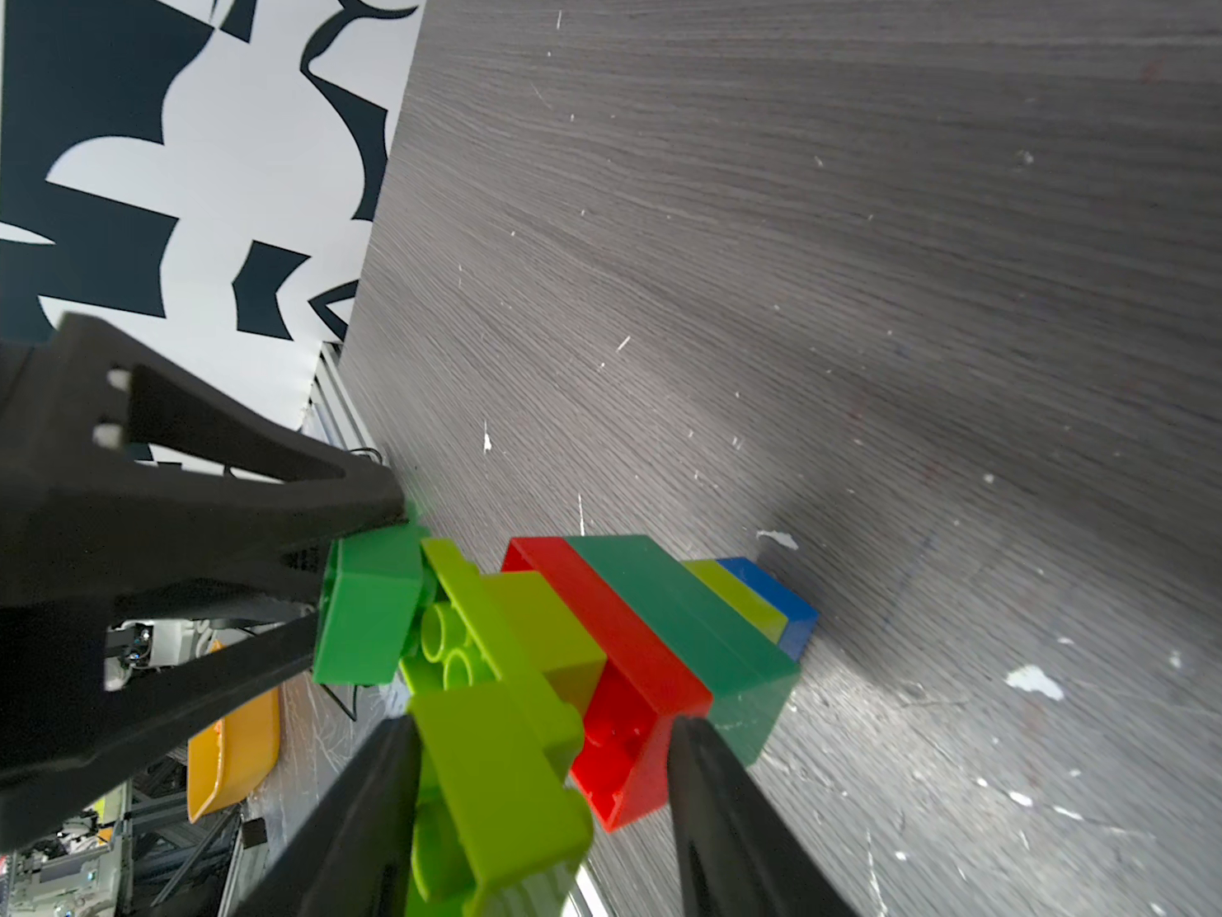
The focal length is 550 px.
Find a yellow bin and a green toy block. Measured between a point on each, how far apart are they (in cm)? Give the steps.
Yellow bin: at (233, 754), depth ≈ 59.8 cm
Green toy block: at (563, 651), depth ≈ 12.5 cm
Gap in the image plane ≈ 44.7 cm
Depth gap = 59.8 - 12.5 = 47.3 cm
Distance = √(gap in the image plane² + depth gap²) = √(44.7² + 47.3²) = 65.1 cm
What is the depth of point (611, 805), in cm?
12.3
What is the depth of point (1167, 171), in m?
0.132
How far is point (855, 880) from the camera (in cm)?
17.1
